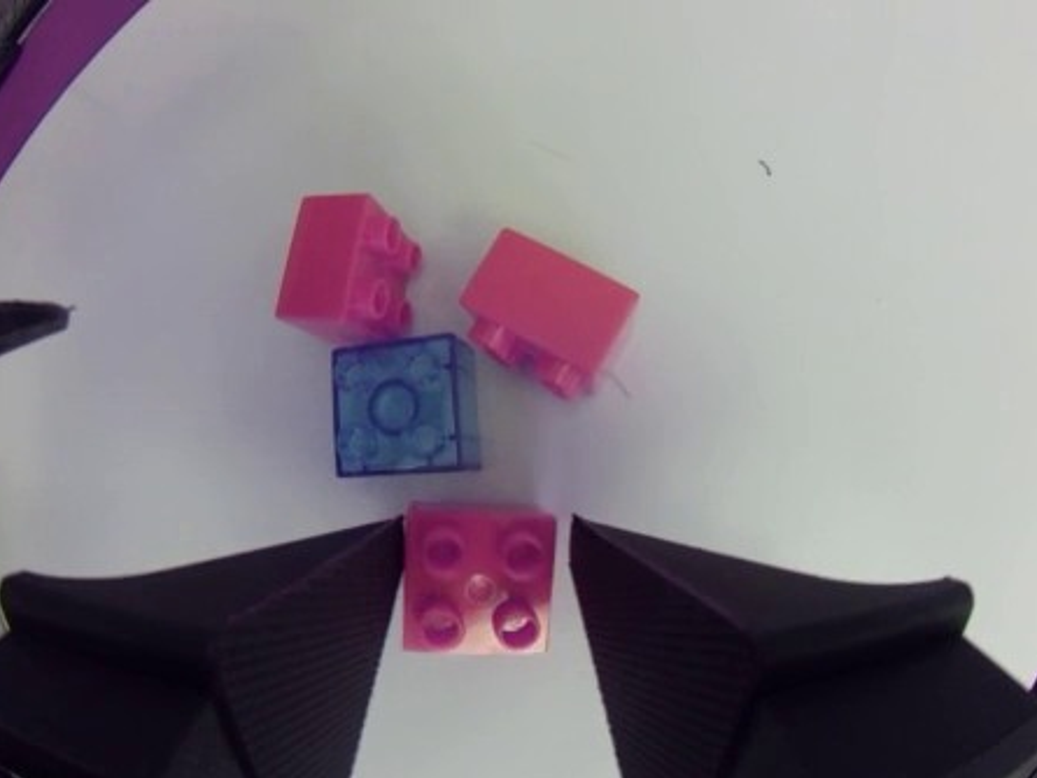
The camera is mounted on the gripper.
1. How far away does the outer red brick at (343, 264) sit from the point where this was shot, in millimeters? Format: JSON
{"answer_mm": 112}
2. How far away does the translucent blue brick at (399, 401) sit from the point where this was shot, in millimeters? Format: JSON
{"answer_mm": 118}
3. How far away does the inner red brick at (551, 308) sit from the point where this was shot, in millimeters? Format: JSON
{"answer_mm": 102}
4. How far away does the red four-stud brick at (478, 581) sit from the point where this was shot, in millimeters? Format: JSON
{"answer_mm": 129}
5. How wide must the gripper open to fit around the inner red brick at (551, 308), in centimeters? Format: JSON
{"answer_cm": 3.1}
